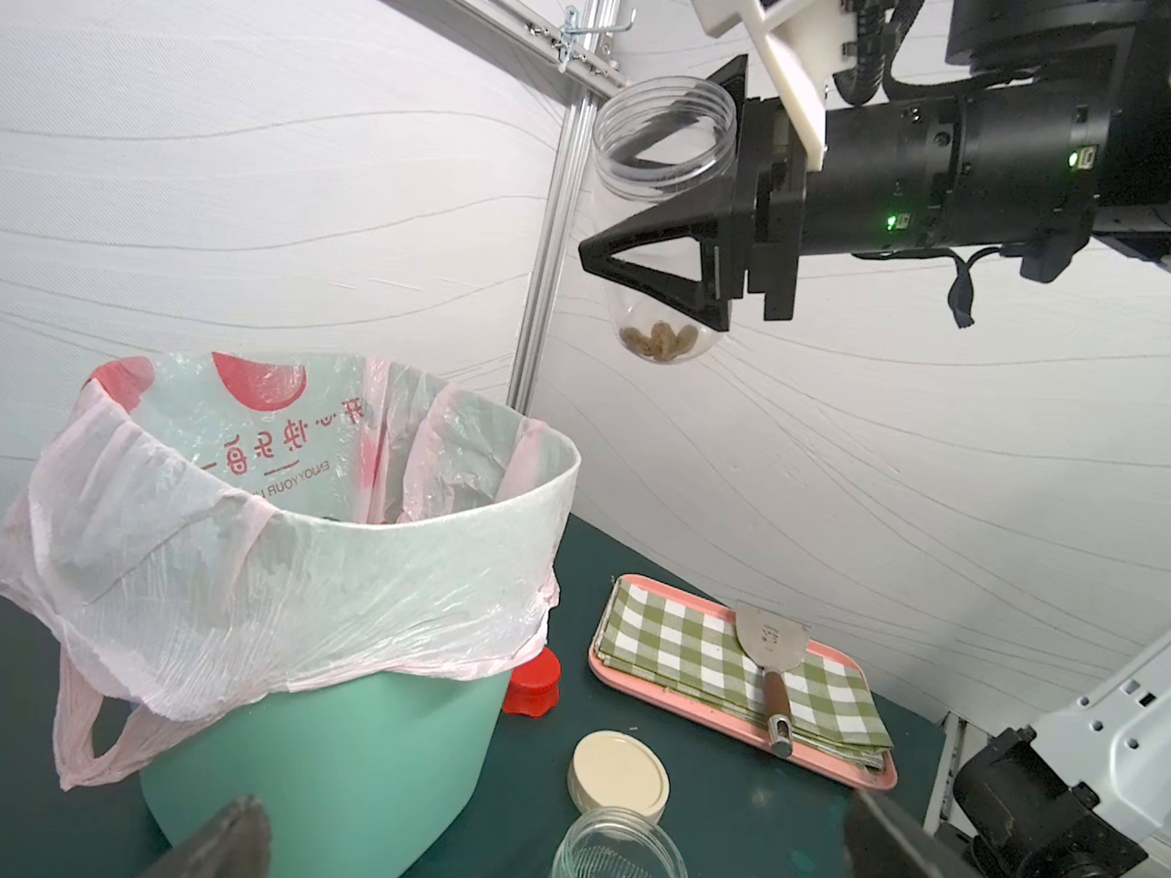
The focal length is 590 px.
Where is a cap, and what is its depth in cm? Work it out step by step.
Pixel: (619, 776)
Edges: (570, 767), (669, 782)
Apparent span = √((669 - 570)² + (782 - 767)²) = 100 px
Real span ≈ 8.1 cm
Distance = focal length × real span / apparent span = 590 × 8.1 / 100 = 47.8 cm
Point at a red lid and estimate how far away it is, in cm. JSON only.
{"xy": [532, 692], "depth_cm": 50.4}
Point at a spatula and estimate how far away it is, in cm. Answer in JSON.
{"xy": [770, 638], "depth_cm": 69.3}
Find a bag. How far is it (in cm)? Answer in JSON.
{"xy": [294, 526], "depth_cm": 20.7}
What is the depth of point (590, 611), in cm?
69.3
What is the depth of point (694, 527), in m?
0.859
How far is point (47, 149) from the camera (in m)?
0.449
